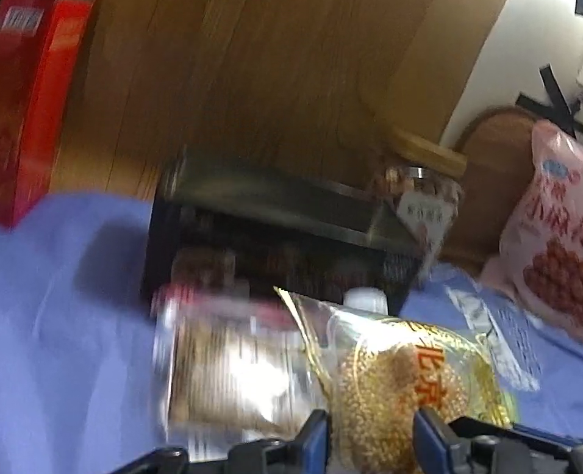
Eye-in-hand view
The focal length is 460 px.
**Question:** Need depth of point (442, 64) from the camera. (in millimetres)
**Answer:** Close to 470 millimetres.

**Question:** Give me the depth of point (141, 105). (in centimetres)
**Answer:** 44.9 centimetres from the camera.

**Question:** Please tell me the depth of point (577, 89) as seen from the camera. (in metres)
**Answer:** Estimated at 0.497 metres.

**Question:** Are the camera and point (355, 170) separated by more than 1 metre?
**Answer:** No.

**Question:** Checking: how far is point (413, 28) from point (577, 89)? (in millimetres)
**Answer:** My estimate is 250 millimetres.

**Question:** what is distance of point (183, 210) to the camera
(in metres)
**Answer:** It's roughly 0.291 metres from the lens.

